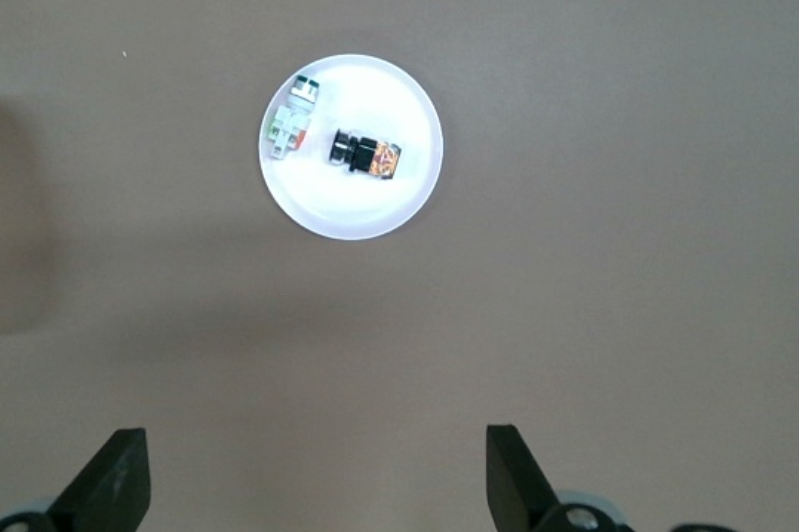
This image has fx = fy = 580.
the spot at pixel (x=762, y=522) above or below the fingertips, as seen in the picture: Below.
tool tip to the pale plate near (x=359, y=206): 44.6 cm.
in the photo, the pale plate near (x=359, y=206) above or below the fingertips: Above.
